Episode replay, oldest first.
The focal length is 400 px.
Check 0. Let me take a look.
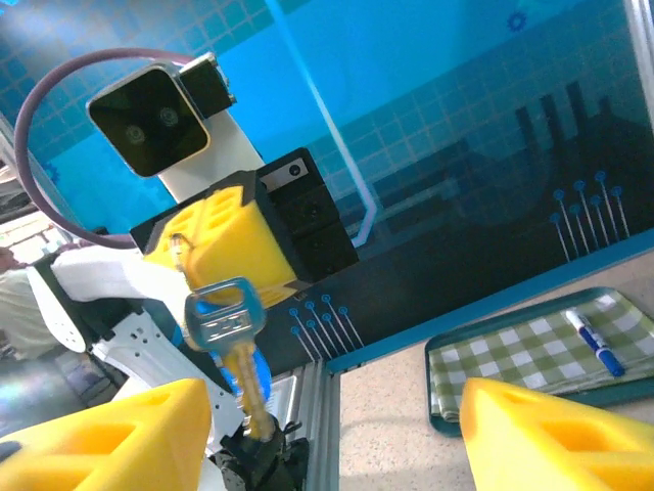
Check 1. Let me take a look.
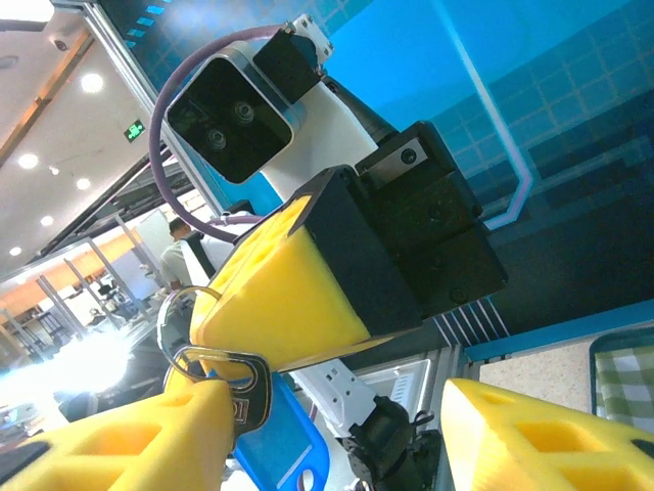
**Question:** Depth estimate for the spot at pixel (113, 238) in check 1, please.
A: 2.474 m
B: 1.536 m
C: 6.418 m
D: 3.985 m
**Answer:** D

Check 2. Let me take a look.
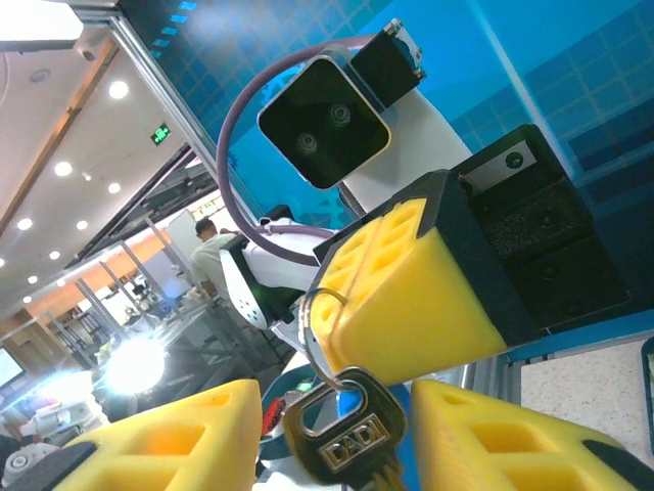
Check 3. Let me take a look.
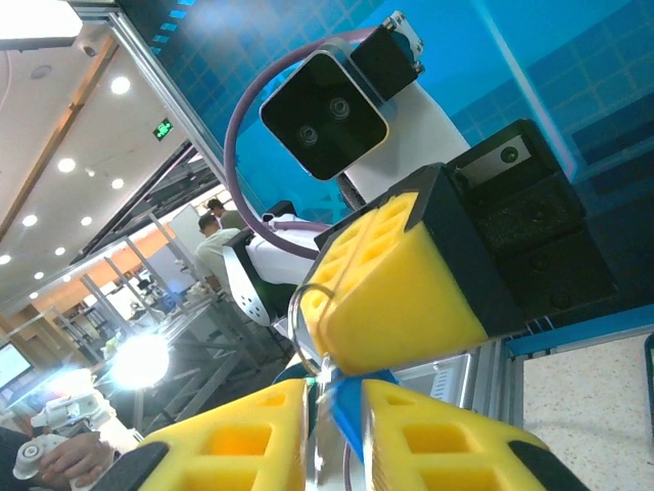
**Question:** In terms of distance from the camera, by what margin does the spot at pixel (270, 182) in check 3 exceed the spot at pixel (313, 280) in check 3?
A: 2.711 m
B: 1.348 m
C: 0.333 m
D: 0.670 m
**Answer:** D

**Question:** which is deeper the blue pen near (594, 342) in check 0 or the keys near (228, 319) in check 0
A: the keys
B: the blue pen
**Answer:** B

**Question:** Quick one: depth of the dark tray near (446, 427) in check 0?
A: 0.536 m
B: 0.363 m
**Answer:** A

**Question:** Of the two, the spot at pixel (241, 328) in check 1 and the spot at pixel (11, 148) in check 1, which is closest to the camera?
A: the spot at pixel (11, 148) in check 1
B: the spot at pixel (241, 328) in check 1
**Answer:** B

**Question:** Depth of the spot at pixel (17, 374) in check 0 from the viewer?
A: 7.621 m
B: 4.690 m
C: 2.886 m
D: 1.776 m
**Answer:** C

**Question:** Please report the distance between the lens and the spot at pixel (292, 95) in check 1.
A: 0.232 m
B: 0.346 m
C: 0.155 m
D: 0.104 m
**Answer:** C

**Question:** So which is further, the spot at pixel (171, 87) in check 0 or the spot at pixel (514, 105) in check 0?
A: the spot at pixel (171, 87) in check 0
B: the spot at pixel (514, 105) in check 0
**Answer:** B

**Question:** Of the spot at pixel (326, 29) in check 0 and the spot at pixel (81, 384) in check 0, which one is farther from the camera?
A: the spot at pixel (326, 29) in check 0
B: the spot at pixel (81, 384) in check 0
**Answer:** B

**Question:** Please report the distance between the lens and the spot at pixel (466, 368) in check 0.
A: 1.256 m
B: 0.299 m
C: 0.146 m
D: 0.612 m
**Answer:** D

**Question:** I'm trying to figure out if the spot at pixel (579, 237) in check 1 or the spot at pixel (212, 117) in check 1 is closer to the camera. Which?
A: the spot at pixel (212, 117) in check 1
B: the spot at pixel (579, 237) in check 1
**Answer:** A

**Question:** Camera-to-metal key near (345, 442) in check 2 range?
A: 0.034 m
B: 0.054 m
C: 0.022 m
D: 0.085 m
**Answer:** D

